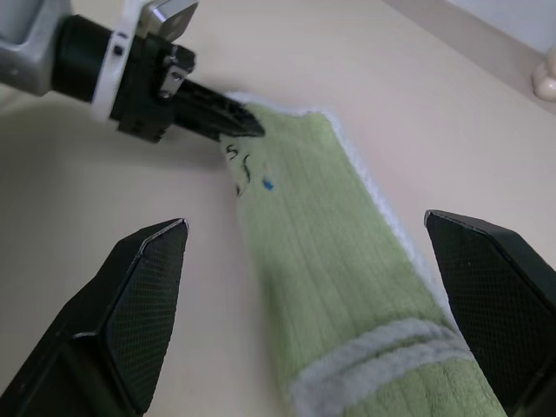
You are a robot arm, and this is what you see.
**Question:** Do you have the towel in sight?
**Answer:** yes

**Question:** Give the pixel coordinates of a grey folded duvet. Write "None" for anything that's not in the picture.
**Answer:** None

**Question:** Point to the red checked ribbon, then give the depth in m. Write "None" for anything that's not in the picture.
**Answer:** None

